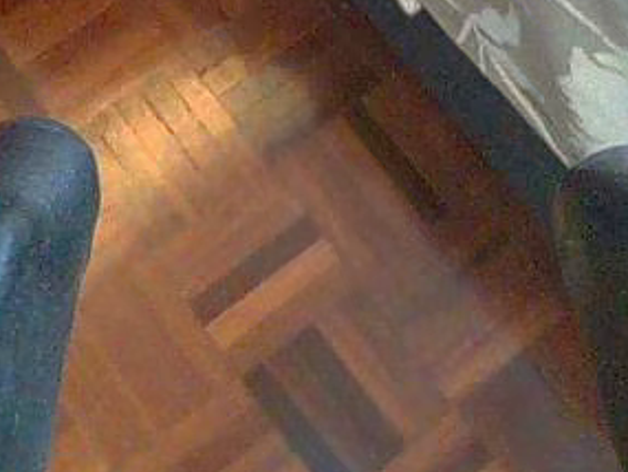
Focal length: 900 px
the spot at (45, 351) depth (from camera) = 81 mm
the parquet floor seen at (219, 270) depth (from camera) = 749 mm
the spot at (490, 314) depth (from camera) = 757 mm
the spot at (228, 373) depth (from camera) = 742 mm
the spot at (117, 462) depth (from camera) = 730 mm
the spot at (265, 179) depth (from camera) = 757 mm
